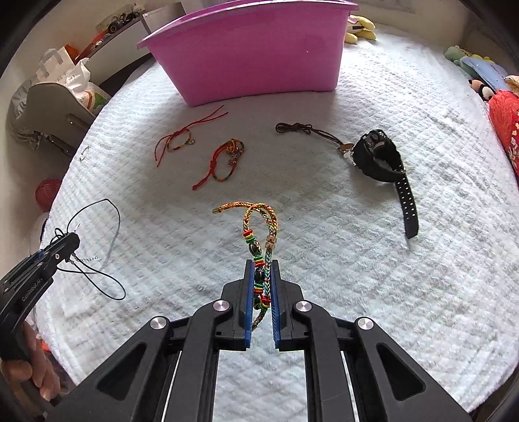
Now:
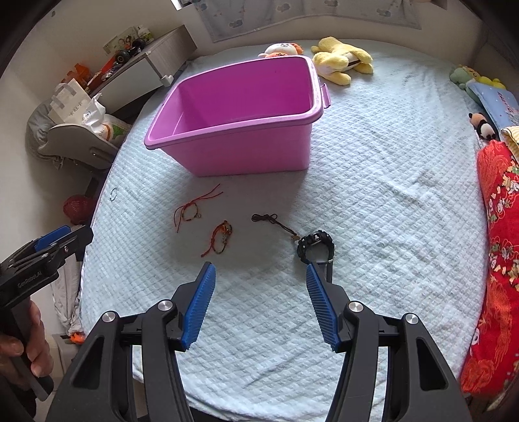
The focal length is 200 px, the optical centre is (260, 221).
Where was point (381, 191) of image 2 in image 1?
[421, 115]
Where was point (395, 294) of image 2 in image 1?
[474, 224]
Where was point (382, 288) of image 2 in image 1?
[460, 215]
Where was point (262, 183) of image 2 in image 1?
[282, 100]
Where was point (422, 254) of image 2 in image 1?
[479, 181]
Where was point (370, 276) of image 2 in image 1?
[445, 200]
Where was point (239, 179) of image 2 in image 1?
[250, 99]
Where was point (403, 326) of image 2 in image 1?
on the gripper
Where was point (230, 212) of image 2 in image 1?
[240, 130]
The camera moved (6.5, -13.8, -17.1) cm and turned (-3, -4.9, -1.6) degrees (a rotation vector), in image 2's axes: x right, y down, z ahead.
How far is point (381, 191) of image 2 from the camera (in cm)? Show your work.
In image 1: (421, 115)
Lens distortion: too large to triangulate
Estimated depth ≈ 37.8 cm
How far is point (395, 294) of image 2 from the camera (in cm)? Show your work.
In image 1: (474, 224)
Lens distortion: too large to triangulate
Estimated depth ≈ 30.7 cm
